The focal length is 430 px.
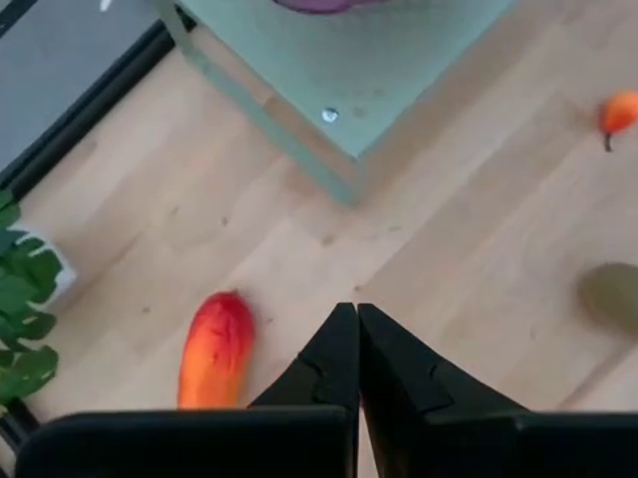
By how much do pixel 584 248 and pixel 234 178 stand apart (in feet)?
1.059

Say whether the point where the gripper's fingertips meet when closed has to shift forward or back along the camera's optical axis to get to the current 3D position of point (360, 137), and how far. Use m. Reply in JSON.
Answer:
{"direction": "forward", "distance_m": 0.140}

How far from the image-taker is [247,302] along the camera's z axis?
0.397 m

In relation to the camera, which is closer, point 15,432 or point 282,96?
point 282,96

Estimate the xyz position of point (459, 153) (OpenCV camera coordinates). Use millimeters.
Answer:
(129, -79, 398)

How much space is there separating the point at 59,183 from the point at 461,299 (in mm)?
403

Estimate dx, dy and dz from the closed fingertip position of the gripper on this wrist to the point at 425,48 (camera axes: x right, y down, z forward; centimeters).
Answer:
(5.4, -13.3, 14.5)

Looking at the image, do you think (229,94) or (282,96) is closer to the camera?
(282,96)

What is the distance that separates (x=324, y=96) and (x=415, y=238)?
0.182 m

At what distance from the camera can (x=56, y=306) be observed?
16.10 inches

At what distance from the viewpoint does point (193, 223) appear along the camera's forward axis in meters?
0.409

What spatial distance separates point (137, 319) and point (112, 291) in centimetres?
3.7

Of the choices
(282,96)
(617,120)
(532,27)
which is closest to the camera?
(282,96)

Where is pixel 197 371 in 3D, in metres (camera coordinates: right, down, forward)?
(-0.097, 0.105, 0.338)

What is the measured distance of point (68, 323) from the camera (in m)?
0.406

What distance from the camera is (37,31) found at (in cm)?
126.4

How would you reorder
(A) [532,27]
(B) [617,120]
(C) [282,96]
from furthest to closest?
(A) [532,27]
(B) [617,120]
(C) [282,96]

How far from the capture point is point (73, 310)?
40.8 cm

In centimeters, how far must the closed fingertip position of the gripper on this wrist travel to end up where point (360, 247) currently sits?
28.8

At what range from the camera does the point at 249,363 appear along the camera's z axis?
390mm

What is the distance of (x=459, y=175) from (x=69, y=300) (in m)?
0.387

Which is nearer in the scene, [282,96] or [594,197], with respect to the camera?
[282,96]

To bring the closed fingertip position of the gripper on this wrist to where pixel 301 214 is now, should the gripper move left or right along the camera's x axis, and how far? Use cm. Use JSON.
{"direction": "left", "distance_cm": 2.5}

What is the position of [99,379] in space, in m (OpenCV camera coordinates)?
(-0.208, 0.132, 0.399)

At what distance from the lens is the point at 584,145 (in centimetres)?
39.0

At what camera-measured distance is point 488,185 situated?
393 millimetres

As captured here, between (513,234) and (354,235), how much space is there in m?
0.142
